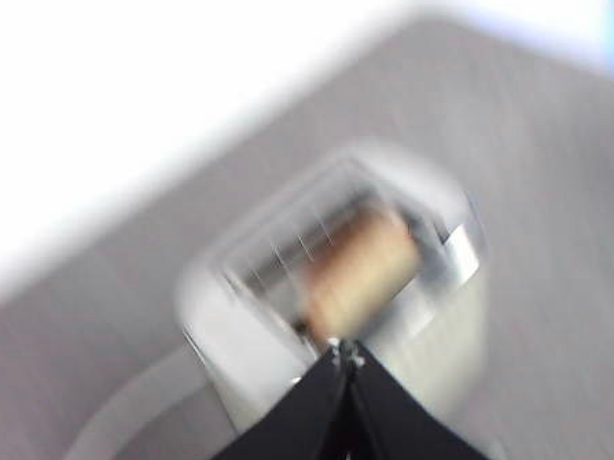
<question>How much extra distance from the camera does the spot at (95, 78) have compared with the spot at (390, 223)? Round it. Tell me briefly.</question>
<answer>Looks like 0.27 m.</answer>
<question>How far into the scene is the spot at (349, 361), counting from the camera? Round it. Tell me briefly.</question>
<answer>Somewhere near 0.12 m.</answer>
<question>Along the viewing direction, how far away is the spot at (274, 361)? Round it. Tell me briefly.</question>
<answer>Maybe 0.45 m.</answer>
<question>Is it the spot at (177, 359) or the spot at (286, 264) that's closer to the camera? Tell me briefly.</question>
<answer>The spot at (286, 264), by the look of it.</answer>
<question>Checking: how far is the spot at (121, 264) from my camera right now? Round it. Tell me briefly.</question>
<answer>Somewhere near 0.79 m.</answer>
<question>Estimate the real-world distance between the spot at (274, 361) and the spot at (121, 264). Round it. Tell me briefly.</question>
<answer>~0.41 m</answer>
<question>Distance between the spot at (95, 78) and the spot at (390, 223) please
Round it. Tell me briefly.</question>
<answer>Roughly 0.46 m in a straight line.</answer>
